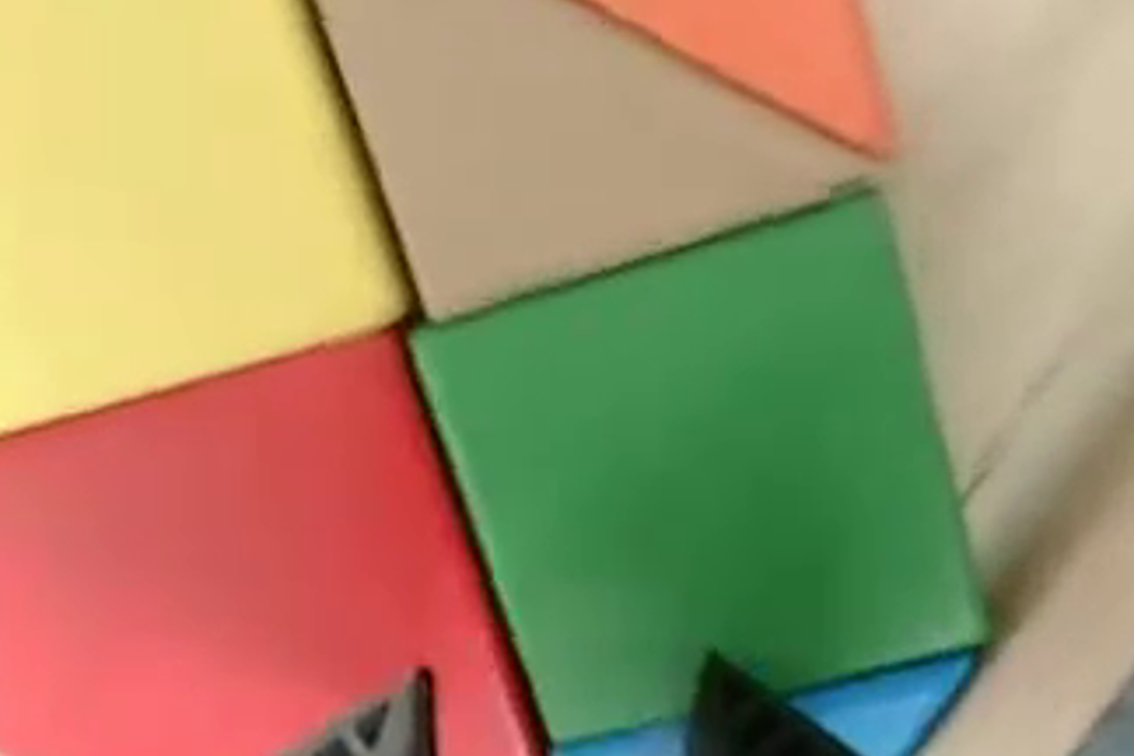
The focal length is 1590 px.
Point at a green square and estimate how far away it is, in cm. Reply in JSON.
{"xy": [694, 460], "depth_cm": 11.4}
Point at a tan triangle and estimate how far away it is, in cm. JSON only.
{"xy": [516, 120], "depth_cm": 10.5}
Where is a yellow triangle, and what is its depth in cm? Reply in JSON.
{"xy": [12, 106], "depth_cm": 10.5}
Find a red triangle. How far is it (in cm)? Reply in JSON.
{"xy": [148, 635], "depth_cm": 12.1}
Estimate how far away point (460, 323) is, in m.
0.110
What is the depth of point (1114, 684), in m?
0.122
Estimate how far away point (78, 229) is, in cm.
10.8
